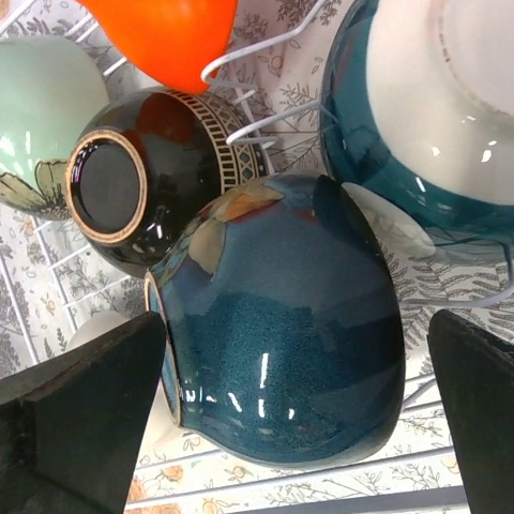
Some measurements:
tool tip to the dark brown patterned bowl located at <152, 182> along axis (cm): 8
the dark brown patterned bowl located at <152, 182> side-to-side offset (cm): 6 to the left
